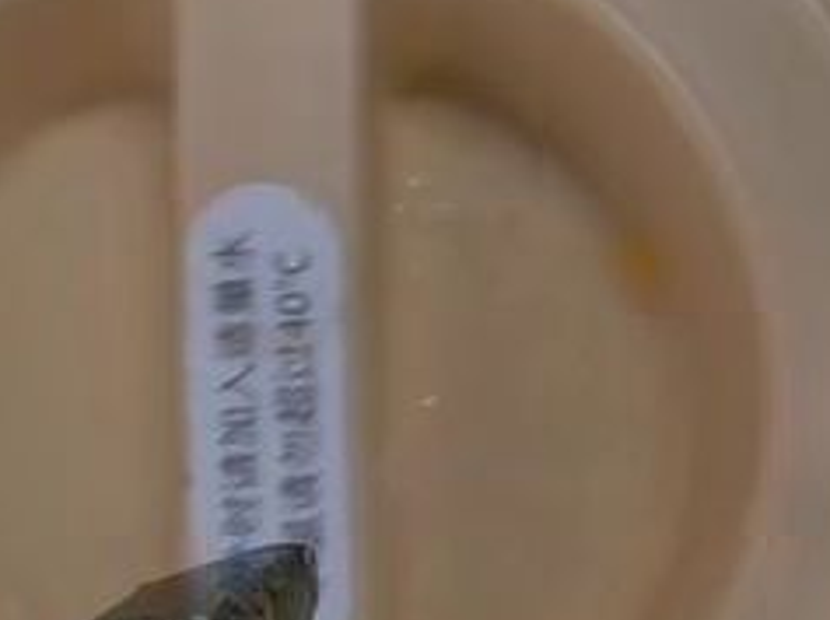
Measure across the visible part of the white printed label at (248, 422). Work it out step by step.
True span ≈ 1.2 cm
Endpoints: (191, 424), (345, 420)
Span in pixels = √((345 - 191)² + (424 - 420)²) = 154 px
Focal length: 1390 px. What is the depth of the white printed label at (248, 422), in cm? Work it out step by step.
Depth = focal length · true span / span in pixels = 1390 · 1.2 / 154 = 10.8 cm
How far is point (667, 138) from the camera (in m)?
0.12
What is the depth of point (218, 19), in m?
0.12
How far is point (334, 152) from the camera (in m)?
0.12
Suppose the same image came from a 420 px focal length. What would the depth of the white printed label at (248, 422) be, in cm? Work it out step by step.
Depth = focal length · true span / span in pixels = 420 · 1.2 / 154 = 3.3 cm
